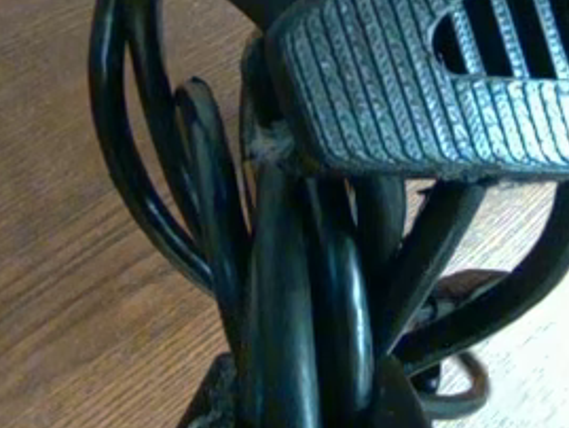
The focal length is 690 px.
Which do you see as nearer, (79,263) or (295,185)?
(295,185)

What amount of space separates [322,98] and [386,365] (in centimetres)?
4.1

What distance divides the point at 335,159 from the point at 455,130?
0.013m

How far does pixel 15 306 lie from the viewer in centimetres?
23.5

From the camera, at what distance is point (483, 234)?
300mm

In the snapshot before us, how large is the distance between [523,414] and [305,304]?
0.770 ft

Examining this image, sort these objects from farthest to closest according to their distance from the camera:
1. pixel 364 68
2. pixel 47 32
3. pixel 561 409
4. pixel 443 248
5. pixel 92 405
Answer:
pixel 561 409 > pixel 47 32 > pixel 92 405 > pixel 443 248 > pixel 364 68

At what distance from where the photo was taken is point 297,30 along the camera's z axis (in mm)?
65

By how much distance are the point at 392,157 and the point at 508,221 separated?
0.255 meters

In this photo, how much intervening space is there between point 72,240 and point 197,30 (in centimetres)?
9.9

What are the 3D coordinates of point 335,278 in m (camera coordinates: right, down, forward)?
(0.006, 0.008, 0.085)

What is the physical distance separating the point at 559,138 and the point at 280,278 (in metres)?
0.035

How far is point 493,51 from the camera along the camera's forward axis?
6.8 centimetres

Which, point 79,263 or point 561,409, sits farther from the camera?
point 561,409

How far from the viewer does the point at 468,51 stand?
68 mm

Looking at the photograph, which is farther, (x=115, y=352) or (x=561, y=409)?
(x=561, y=409)

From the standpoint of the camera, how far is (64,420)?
0.231 meters

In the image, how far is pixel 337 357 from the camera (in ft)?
0.276

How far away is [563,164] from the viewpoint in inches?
2.81

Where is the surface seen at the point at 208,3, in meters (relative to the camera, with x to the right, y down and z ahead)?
(-0.032, -0.089, 0.286)

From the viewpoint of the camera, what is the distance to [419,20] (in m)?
0.066

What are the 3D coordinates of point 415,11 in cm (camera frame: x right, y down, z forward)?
(1.3, -2.0, 6.6)

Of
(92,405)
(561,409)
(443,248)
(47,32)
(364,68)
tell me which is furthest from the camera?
(561,409)
